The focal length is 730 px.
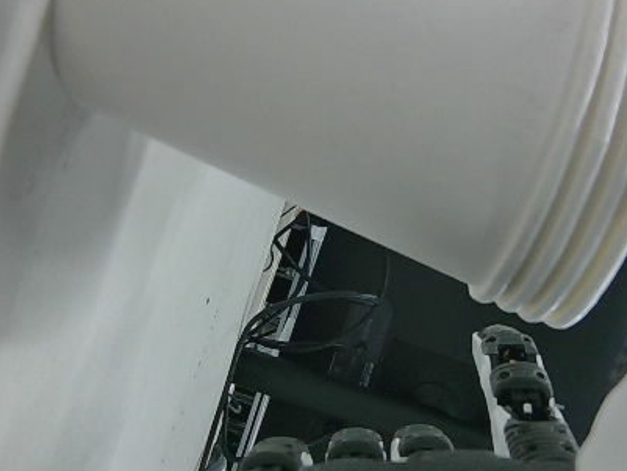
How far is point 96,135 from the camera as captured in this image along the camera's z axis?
0.195 m

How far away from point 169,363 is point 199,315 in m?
0.036

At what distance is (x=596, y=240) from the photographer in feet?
0.442

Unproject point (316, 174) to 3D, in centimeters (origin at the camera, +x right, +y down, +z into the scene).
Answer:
(0.1, -1.3, 15.4)

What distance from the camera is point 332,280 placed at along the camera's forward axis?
73.0 centimetres

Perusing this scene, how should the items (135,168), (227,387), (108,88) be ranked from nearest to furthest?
(108,88) → (135,168) → (227,387)

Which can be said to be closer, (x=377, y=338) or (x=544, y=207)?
(x=544, y=207)

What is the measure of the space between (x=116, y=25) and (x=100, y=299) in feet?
0.345

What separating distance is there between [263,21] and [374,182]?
38 mm

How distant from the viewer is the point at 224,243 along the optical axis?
1.259 ft

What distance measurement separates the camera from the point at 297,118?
148mm

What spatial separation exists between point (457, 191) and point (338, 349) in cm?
58.8

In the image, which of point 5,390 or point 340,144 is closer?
point 340,144

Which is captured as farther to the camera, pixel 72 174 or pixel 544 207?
pixel 72 174

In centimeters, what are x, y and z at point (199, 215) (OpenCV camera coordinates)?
(-4.9, -0.9, 31.8)

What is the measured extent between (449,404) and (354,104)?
59.2cm

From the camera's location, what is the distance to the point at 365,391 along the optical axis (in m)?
0.626

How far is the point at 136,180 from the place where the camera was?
23.4cm

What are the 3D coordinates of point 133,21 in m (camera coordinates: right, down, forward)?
(-0.036, -0.044, 0.154)

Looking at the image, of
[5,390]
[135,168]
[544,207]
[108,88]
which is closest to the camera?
[544,207]

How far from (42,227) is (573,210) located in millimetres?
123

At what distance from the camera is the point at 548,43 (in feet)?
0.439

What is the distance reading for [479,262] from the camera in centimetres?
14.9
